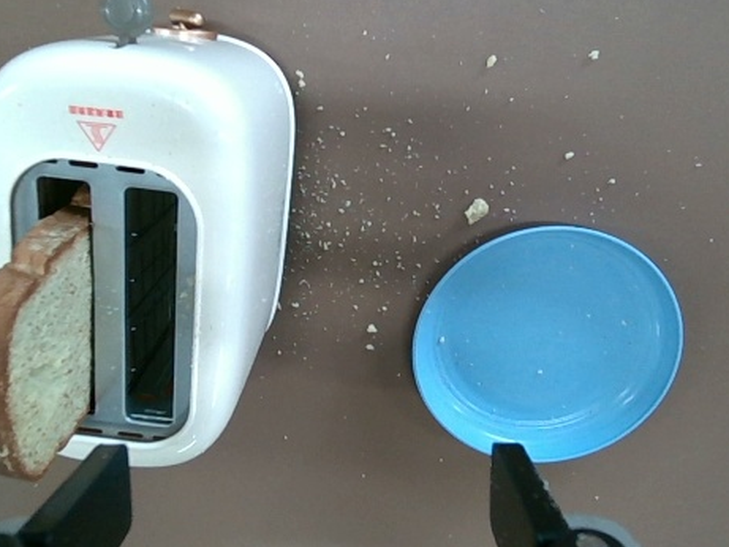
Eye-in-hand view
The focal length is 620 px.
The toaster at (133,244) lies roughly 17.5 centimeters from the fingertips.
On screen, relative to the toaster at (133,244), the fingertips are lower.
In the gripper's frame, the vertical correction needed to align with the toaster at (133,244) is 4.1 centimeters up.
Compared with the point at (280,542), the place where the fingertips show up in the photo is higher.
